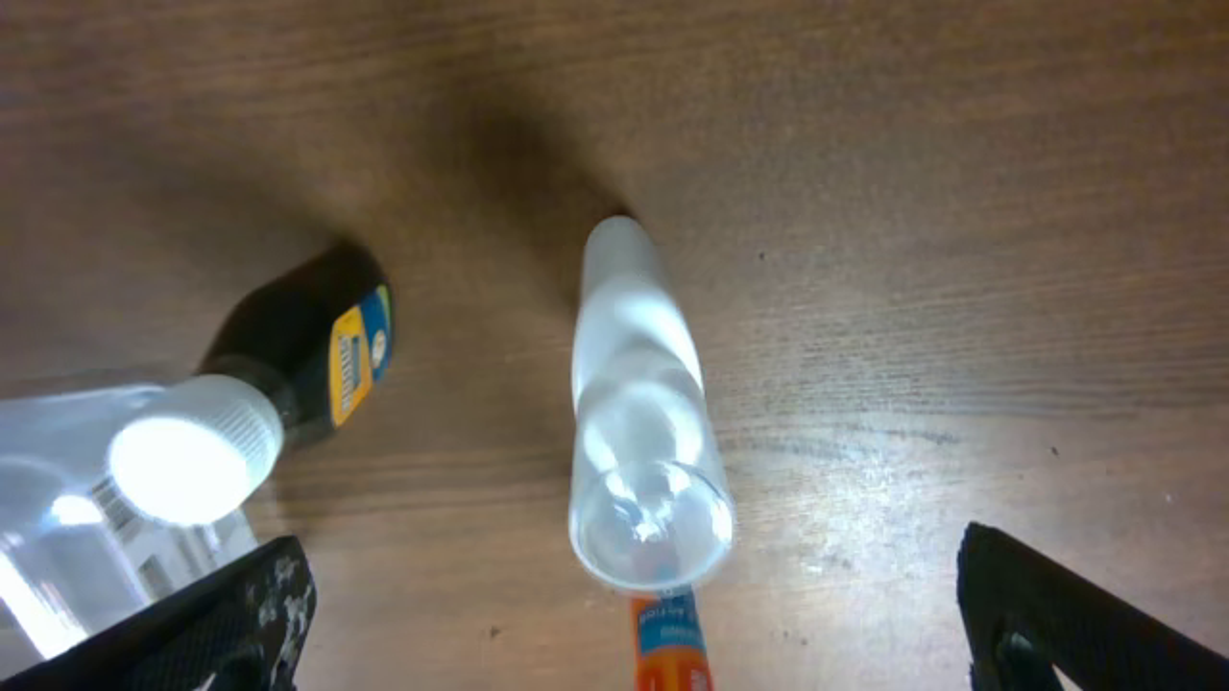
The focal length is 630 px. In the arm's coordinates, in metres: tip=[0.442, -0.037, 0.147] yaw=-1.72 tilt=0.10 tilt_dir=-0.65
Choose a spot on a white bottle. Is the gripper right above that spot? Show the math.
White bottle: at (650, 511)
Going straight down, the gripper lands at: (602, 481)
Error right in the image ~ 0.009 m
Error up in the image ~ -0.006 m
Image right, in the arm's axes = (cos(yaw), sin(yaw)) = (cos(-1.72), sin(-1.72)) = (-0.149, -0.989)
Image up, in the arm's axes = (-sin(yaw), cos(yaw)) = (0.989, -0.149)
Move = error right * image right + error up * image up = 0.009 * (-0.149, -0.989) + (-0.006) * (0.989, -0.149) = (-0.007, -0.008) m
New position = tip + move = (0.442, -0.037) + (-0.007, -0.008) = (0.435, -0.045) m
Distance to move = sqrt((-0.007)**2 + (-0.008)**2) = 0.011 m
Lined up (within 0.02 m)? 0.011 < 0.02, so yes
